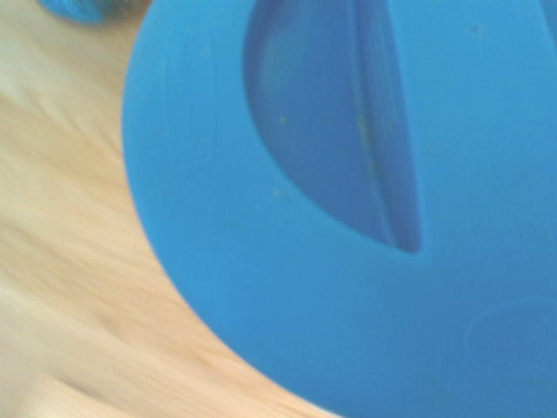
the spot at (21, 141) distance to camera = 0.436 m.
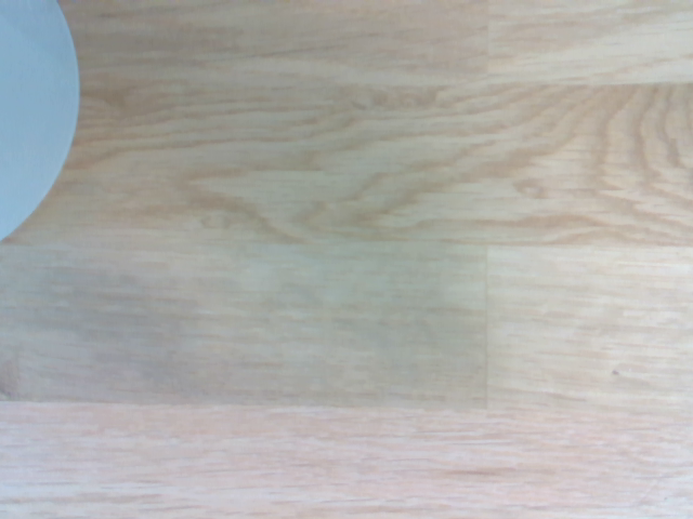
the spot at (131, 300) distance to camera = 0.196 m.
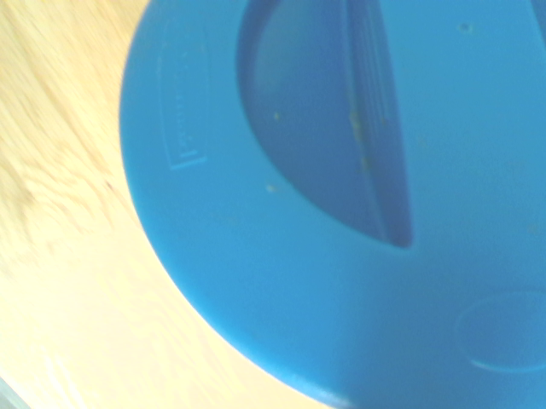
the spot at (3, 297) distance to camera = 0.361 m.
